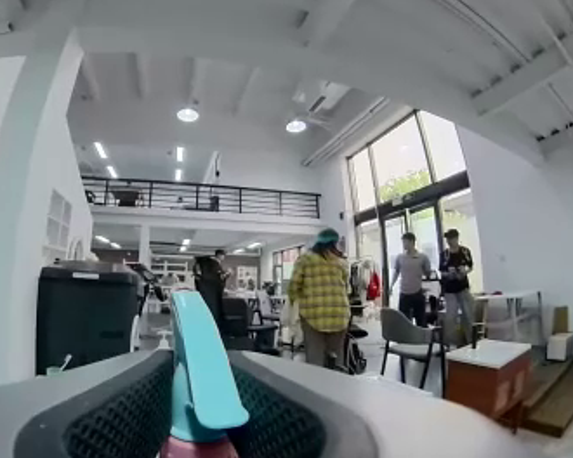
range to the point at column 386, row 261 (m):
6.5
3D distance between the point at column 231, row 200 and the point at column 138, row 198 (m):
2.7
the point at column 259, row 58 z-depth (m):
1.5
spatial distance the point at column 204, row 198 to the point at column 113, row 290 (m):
6.3
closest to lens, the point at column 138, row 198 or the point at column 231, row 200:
point at column 138, row 198
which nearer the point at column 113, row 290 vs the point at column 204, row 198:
point at column 113, row 290
